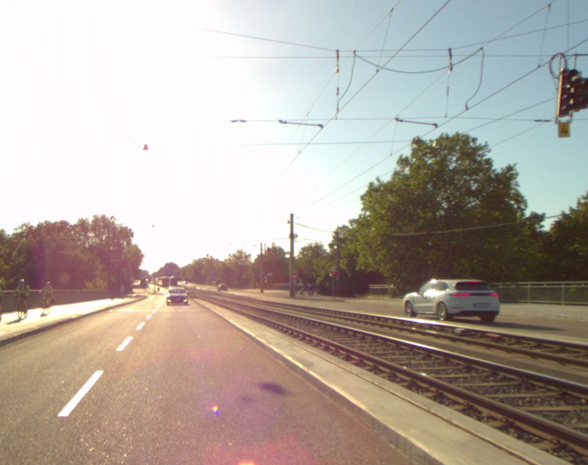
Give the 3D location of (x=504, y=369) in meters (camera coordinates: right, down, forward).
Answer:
(3.27, 2.28, 9.14)

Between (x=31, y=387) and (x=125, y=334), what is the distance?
8296 millimetres

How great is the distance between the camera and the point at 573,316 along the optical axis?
23.4 metres

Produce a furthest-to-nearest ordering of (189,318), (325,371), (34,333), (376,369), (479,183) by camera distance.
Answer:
(479,183) > (189,318) > (34,333) > (376,369) > (325,371)

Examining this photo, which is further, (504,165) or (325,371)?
(504,165)

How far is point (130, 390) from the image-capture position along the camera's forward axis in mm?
7282

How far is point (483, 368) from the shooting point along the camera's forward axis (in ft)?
31.2

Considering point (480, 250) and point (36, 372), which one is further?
point (480, 250)

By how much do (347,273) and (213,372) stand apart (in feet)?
211

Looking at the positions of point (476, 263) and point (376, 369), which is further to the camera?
point (476, 263)

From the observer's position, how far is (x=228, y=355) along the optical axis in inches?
432

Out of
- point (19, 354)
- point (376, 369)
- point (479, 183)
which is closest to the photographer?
point (376, 369)

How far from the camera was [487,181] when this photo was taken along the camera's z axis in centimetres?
4838

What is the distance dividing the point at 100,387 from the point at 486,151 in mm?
46824

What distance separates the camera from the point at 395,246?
1858 inches

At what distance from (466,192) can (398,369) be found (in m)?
38.8

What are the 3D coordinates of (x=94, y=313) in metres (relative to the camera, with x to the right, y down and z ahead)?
(-11.09, 4.41, 26.25)

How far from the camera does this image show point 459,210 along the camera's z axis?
4529 centimetres

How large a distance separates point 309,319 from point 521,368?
12.7m

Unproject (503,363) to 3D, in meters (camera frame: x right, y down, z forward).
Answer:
(3.28, 2.21, 9.22)

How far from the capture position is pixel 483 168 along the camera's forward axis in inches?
1830

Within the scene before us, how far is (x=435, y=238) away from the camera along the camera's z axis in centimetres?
4527

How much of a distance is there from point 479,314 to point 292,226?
47.3 m
